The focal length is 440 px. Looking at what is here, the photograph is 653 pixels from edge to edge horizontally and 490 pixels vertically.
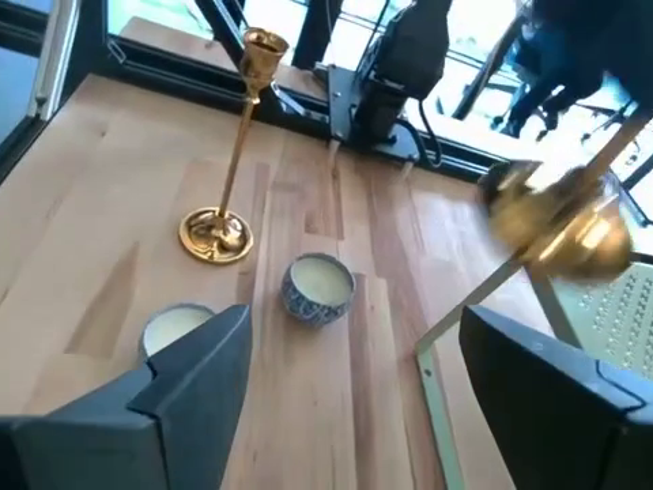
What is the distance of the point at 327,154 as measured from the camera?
568mm

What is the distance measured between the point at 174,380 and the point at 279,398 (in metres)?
0.278

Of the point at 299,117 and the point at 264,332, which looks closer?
the point at 264,332

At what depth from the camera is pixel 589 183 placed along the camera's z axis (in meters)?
0.181

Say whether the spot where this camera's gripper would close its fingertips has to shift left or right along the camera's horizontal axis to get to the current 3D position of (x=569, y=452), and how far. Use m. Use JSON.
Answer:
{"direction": "right", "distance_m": 0.028}

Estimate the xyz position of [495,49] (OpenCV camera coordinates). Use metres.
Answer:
(0.915, -1.056, 2.375)

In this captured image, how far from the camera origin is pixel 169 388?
2.51 inches

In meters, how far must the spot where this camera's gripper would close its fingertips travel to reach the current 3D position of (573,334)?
0.200

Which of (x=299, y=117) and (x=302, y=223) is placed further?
(x=299, y=117)

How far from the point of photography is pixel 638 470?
5.5 centimetres

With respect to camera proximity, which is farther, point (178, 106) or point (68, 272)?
point (178, 106)

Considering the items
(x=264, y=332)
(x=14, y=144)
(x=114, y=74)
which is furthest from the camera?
(x=114, y=74)

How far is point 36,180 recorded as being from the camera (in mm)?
385

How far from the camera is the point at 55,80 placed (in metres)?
0.441

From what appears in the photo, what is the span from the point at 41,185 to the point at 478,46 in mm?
2911

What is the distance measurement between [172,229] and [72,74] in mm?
247

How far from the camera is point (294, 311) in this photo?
369 millimetres

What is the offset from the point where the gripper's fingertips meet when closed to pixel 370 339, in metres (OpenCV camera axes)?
(0.029, 0.065, 0.284)

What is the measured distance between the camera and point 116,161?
43.3cm

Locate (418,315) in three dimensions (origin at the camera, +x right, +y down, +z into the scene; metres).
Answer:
(0.090, 0.069, 0.433)

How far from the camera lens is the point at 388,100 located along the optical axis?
556mm

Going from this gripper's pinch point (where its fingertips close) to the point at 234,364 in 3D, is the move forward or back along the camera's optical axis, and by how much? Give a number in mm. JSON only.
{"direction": "back", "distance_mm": 21}

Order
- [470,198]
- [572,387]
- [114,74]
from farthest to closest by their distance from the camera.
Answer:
1. [470,198]
2. [114,74]
3. [572,387]

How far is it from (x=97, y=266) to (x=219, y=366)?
31.6cm

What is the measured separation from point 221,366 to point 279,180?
43.0 cm

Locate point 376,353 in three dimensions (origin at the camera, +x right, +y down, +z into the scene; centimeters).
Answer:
(4.3, 9.4, 38.5)

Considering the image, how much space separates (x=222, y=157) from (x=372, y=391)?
29.8 cm
